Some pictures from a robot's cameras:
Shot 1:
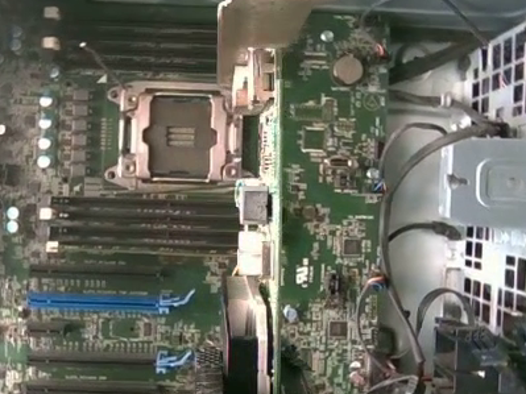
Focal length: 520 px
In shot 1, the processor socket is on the left.
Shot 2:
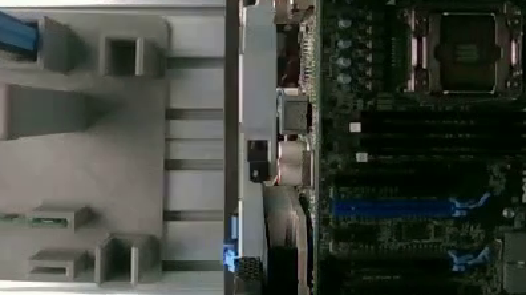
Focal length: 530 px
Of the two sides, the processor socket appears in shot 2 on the right.
